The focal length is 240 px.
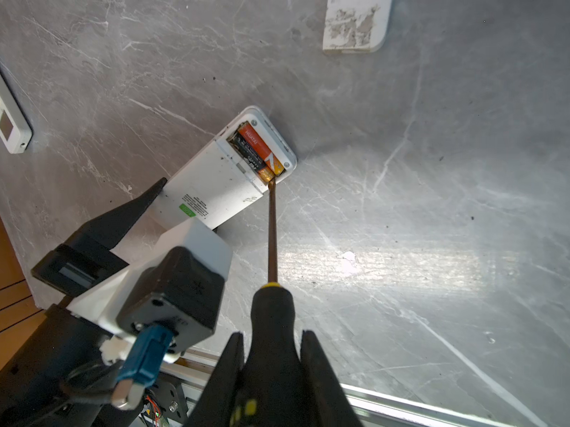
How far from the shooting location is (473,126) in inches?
5.68

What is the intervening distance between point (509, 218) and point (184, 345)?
7.46 inches

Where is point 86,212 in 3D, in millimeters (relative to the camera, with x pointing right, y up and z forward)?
(-274, 1, 315)

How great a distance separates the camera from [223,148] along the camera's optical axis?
17.0cm

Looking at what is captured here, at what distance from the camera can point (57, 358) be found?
0.418 feet

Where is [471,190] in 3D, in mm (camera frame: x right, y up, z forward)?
(113, 14, 153)

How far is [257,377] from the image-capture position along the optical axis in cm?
6.9

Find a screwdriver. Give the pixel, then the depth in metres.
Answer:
(272, 237), 0.135 metres

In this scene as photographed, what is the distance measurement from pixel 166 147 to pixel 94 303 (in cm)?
14.9

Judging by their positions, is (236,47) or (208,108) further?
(208,108)

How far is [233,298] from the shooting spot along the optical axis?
253 millimetres

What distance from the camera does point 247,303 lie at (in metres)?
0.248

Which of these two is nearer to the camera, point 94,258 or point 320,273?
point 94,258

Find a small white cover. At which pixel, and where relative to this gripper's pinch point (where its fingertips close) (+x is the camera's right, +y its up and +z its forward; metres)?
(354, 26), offset (0.047, 0.152, 0.046)

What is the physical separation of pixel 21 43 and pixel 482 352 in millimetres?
553

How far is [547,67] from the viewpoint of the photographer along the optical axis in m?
0.127

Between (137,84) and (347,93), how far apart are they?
200 millimetres

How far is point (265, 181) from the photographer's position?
183mm
